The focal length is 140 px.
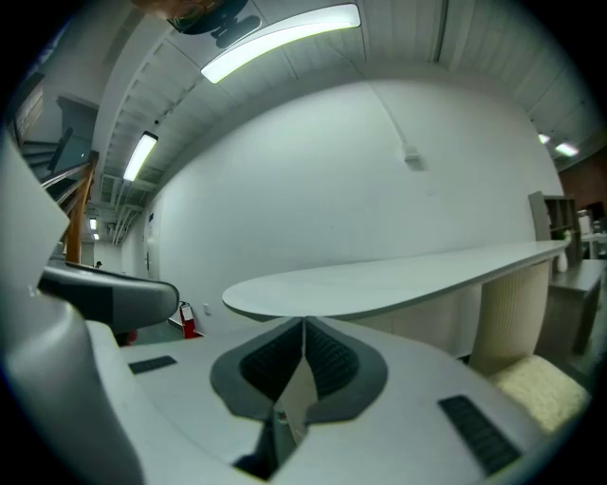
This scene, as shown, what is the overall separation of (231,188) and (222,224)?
318 mm

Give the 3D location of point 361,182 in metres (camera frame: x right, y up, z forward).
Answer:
(0.320, 0.342, 0.732)

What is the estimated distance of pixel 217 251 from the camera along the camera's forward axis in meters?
1.08

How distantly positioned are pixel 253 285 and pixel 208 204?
1.20 metres

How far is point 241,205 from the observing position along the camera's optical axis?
1.02 metres

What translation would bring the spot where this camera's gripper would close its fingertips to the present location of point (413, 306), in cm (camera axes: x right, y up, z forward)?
(13.8, -2.3, 3.4)

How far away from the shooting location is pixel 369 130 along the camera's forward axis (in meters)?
0.72

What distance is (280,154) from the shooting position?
3.042 feet

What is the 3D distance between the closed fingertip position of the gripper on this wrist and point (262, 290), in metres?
0.25

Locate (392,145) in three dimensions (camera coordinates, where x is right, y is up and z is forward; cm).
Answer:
(52.1, 58.5, 67.4)

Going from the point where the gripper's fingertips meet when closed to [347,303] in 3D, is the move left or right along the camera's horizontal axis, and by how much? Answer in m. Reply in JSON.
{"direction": "right", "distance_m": 0.065}

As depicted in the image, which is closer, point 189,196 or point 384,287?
point 384,287

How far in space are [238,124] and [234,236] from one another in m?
1.19

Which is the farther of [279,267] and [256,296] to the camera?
[279,267]

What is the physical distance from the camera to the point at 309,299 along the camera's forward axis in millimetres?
224

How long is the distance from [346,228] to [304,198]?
31.0cm

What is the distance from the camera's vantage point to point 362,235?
0.72 meters

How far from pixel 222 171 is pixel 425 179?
155.4 cm

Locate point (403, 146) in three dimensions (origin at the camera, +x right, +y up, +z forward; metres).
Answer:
(0.561, 0.553, 0.622)

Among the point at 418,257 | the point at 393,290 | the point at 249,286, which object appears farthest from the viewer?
the point at 418,257

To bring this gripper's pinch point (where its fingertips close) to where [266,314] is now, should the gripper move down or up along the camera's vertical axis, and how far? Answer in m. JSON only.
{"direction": "down", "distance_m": 0.042}

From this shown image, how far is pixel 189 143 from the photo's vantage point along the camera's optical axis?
4.908ft

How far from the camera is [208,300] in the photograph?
111.3cm

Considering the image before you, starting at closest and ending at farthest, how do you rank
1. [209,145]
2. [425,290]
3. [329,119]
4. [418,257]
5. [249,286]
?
[425,290], [249,286], [418,257], [329,119], [209,145]

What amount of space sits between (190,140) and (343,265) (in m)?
2.54

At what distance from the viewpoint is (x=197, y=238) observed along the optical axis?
120.4 cm

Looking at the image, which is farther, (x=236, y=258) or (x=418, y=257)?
(x=236, y=258)
